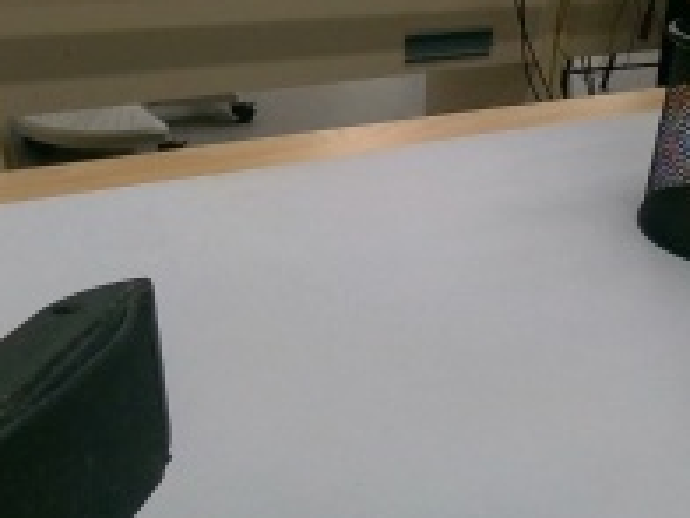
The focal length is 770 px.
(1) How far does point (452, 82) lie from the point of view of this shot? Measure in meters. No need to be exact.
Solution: Roughly 2.0 metres from the viewpoint.
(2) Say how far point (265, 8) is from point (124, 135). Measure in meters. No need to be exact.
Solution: 0.6 metres or so.
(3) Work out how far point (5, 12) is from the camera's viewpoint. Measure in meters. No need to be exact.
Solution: Estimated at 1.3 metres.
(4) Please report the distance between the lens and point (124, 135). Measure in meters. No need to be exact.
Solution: About 1.9 metres from the camera.
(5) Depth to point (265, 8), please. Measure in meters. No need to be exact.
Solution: Depth: 1.5 metres.
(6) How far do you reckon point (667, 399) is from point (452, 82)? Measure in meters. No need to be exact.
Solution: That's roughly 1.8 metres.
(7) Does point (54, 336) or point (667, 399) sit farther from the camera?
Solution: Point (667, 399) is the farther one.
